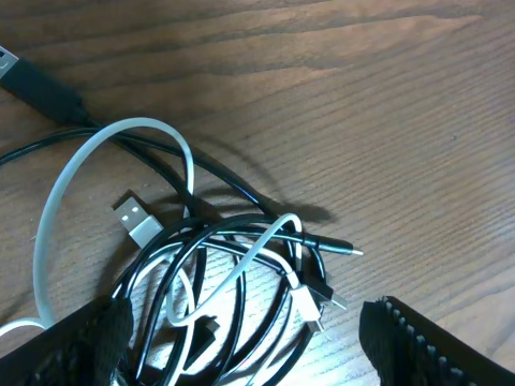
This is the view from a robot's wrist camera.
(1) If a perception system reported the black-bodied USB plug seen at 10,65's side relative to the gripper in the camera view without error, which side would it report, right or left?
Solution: Left
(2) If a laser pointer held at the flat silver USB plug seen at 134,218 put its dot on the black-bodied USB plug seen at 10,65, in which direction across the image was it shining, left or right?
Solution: Left
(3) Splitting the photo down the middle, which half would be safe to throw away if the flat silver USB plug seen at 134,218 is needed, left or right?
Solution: Right
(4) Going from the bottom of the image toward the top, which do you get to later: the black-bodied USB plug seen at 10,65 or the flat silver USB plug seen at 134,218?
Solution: The black-bodied USB plug
